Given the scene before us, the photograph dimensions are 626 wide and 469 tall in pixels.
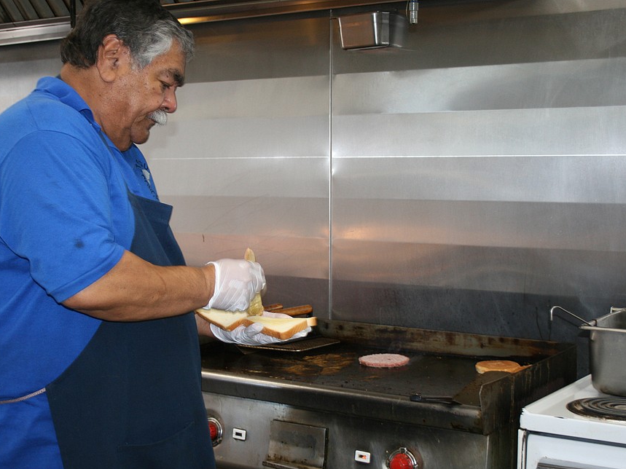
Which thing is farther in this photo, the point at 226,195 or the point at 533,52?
the point at 226,195

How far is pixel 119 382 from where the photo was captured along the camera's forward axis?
1.45 metres

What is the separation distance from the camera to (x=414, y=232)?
2713mm

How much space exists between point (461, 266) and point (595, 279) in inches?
16.7

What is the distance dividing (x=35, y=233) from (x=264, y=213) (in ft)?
5.75

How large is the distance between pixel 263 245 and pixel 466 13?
1109 millimetres

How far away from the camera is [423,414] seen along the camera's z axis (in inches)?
72.1

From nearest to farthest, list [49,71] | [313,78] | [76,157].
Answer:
[76,157] < [313,78] < [49,71]

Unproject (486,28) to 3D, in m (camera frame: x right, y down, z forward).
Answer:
(0.56, -0.66, 2.55)

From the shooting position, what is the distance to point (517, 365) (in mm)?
2196

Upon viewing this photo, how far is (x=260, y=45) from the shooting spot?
2.99m

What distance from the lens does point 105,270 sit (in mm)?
1285

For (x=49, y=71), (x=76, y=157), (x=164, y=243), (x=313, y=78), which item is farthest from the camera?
(x=49, y=71)

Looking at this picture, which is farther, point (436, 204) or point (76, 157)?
point (436, 204)

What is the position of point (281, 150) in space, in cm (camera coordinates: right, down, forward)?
(-12, -31, 294)

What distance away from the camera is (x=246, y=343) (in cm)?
201

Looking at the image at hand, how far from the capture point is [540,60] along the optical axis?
247 centimetres

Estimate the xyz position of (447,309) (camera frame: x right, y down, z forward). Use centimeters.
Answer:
(45, 25, 266)

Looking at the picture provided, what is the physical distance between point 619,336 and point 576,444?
0.30m

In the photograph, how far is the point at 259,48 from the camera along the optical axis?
299 centimetres

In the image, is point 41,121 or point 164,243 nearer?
point 41,121

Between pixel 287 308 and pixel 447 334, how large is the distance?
581 millimetres

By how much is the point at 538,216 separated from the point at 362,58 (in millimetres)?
822
